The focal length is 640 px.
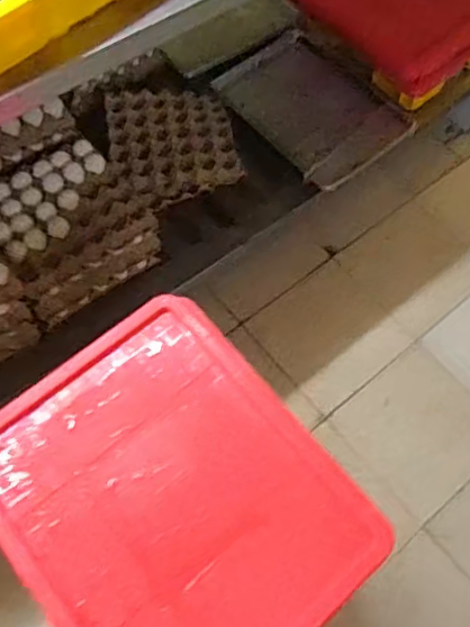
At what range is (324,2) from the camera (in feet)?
5.243

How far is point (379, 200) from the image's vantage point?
172.4cm

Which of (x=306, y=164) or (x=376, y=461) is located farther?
(x=306, y=164)

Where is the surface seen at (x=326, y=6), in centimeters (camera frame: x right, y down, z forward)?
(23.8, -79.9, 160.9)

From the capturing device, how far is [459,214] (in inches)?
68.65

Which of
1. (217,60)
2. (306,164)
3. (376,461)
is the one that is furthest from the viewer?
(217,60)

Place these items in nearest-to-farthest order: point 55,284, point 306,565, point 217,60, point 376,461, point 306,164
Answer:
point 306,565
point 55,284
point 376,461
point 306,164
point 217,60

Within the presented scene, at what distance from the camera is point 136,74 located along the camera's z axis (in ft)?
5.662

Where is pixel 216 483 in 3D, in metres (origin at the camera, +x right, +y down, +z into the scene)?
(-0.023, 0.218, 0.826)

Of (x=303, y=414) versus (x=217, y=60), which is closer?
(x=303, y=414)

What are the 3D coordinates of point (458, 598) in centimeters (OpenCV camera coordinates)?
(42.0, 53.6, 119.9)

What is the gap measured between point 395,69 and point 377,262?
1.698ft

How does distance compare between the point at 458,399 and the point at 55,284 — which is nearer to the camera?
the point at 55,284

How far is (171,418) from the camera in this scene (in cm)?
86.1

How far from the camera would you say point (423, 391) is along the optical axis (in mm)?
1504

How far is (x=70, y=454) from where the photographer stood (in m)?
0.851

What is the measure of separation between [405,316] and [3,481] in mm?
1088

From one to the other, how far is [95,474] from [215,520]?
0.166m

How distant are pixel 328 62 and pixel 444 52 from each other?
313mm

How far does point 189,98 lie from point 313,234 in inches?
19.16

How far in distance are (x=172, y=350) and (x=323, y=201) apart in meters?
0.893

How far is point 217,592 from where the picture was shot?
0.772 m

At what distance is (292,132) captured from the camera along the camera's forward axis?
5.400 ft
